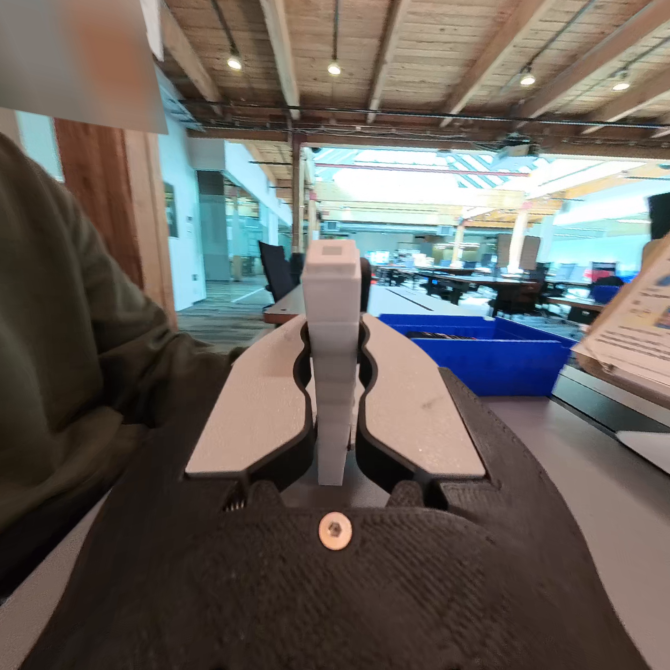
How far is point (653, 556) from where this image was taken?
0.719ft

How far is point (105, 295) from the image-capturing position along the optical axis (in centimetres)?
34.6

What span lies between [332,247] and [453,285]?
159.03 inches

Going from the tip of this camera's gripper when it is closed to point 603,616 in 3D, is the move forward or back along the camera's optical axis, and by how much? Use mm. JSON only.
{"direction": "back", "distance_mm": 101}

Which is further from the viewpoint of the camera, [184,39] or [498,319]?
[184,39]

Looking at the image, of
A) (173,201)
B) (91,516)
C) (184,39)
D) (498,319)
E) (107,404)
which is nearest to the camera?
(91,516)

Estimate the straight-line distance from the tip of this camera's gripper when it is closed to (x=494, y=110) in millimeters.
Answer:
6373

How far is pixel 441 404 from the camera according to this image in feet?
0.26

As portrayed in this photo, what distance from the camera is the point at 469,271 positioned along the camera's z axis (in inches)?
170.83

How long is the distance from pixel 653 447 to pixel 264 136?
19.355 ft

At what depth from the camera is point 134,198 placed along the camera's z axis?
74.6 centimetres

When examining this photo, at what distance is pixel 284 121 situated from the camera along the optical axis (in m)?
4.71

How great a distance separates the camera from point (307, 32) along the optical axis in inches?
127.58

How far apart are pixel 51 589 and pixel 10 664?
0.119ft

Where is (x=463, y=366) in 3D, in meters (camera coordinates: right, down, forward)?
(0.205, 0.050, 0.450)

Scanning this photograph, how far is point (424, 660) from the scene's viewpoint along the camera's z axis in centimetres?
3.7

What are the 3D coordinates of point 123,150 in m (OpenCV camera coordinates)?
(-0.530, -0.461, 0.704)

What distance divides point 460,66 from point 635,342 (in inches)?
198.73

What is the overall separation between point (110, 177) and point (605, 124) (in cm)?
633.5

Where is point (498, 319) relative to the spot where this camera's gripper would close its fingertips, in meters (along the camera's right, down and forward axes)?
(0.371, -0.028, 0.496)

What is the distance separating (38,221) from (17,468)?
23.0cm

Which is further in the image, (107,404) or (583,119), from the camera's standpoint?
(583,119)

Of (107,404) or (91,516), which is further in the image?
(107,404)

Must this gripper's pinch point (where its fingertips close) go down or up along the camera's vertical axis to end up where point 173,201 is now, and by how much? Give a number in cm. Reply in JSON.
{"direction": "up", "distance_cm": 208.4}

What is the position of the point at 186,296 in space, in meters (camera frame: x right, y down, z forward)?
(-2.560, -0.666, 4.858)

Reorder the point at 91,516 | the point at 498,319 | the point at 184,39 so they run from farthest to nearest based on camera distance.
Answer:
1. the point at 184,39
2. the point at 498,319
3. the point at 91,516

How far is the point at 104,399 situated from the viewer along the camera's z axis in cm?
34.8
